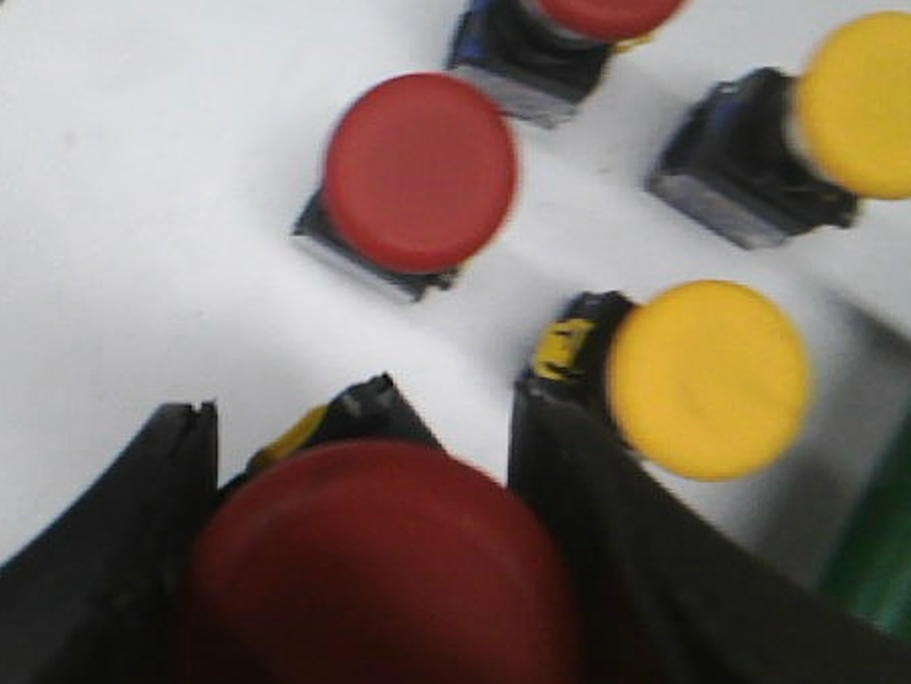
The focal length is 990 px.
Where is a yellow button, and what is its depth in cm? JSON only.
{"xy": [708, 364], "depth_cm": 18.7}
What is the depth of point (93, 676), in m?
0.075
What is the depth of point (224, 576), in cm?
9.6
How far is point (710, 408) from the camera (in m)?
0.186
